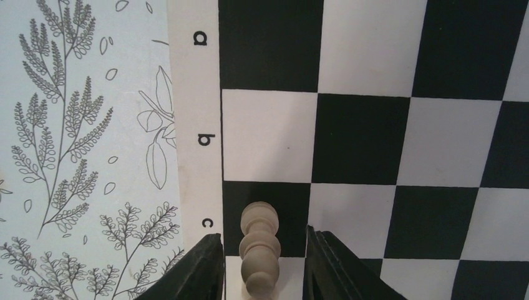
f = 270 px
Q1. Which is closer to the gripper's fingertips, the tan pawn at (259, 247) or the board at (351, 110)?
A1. the tan pawn

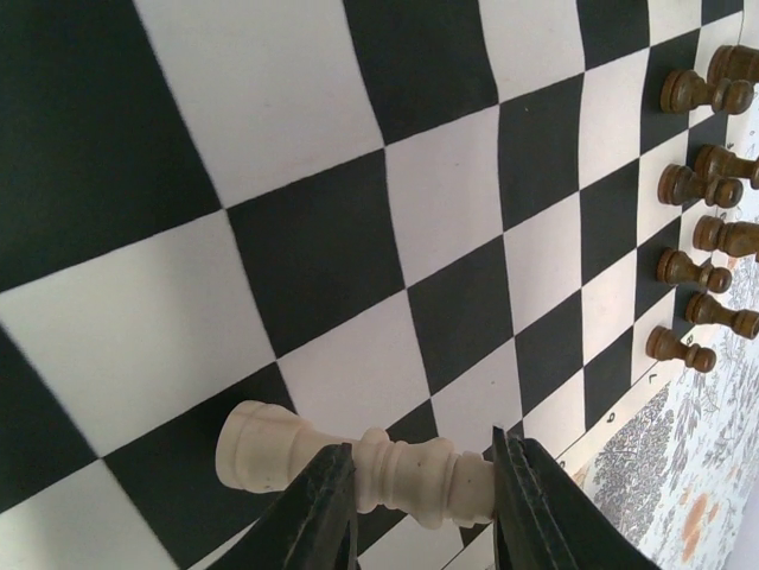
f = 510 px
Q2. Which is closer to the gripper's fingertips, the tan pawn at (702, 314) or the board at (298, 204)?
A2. the board

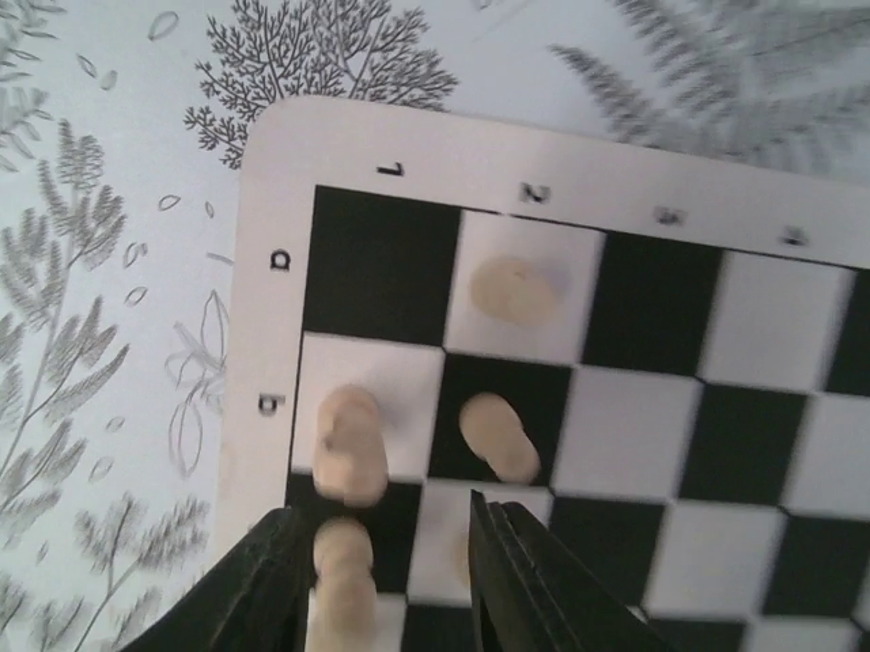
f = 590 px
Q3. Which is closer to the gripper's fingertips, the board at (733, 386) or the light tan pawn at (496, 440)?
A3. the light tan pawn

